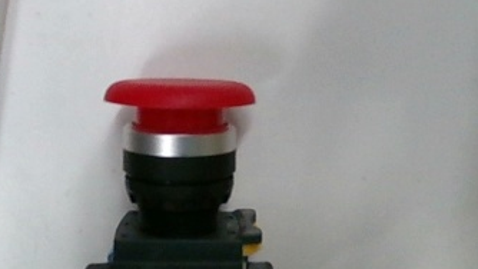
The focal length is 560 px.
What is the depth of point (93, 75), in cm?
16.0
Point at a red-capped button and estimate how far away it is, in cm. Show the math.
Position in the image: (175, 106)
Edges: (179, 79), (179, 133)
Size in the image = 133 − 79 = 54 px
Physical size ≈ 1.3 cm
Depth = focal length × physical size ÷ size in the image = 560 × 1.3 ÷ 54 = 13.5 cm
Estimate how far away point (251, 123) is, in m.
0.16
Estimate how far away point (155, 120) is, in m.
0.13
